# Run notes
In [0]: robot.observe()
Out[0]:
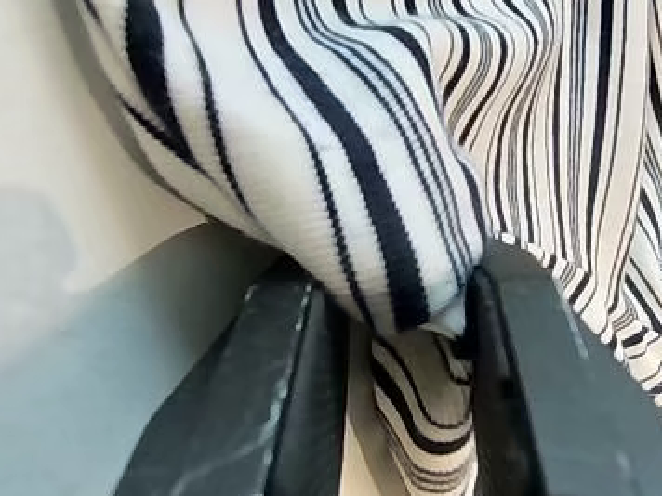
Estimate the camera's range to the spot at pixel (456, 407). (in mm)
88 mm

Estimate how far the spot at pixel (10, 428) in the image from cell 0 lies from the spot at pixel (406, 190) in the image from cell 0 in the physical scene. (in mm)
56 mm

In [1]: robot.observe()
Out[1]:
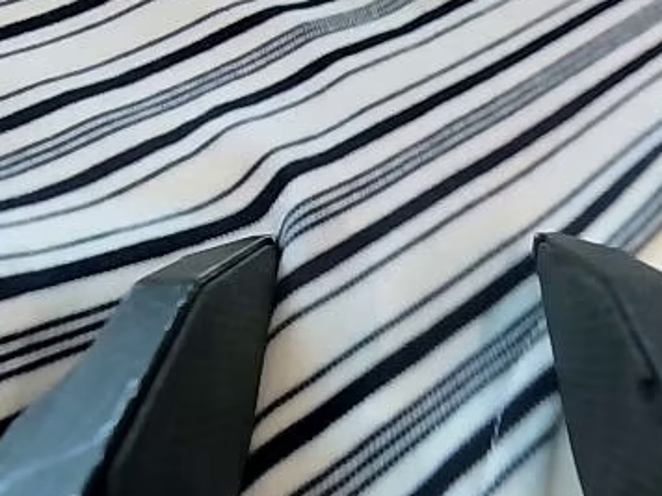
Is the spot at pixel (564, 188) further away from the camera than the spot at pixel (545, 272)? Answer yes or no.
Yes

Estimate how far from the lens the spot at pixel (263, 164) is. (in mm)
107 mm

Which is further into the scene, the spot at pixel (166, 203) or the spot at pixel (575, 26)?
The spot at pixel (575, 26)

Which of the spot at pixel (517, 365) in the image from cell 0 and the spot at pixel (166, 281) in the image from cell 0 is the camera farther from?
The spot at pixel (166, 281) in the image from cell 0

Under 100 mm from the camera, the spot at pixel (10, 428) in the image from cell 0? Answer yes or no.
Yes

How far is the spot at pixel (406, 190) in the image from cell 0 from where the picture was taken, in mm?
71 mm

